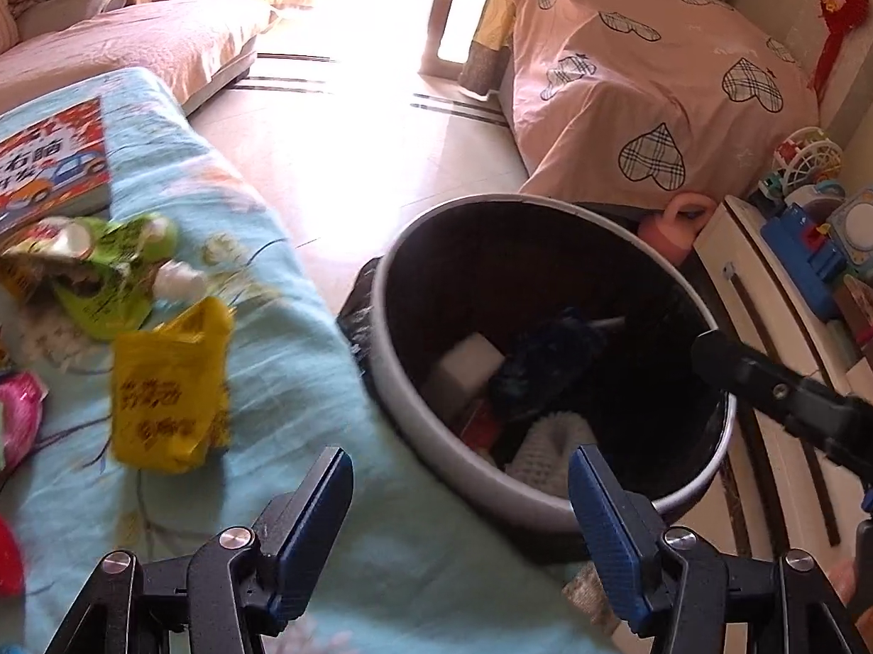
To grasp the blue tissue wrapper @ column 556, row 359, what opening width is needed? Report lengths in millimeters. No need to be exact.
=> 52 millimetres.
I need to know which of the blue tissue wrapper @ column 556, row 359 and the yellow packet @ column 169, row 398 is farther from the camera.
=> The blue tissue wrapper.
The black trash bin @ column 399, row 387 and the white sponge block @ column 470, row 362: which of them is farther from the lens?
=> The white sponge block.
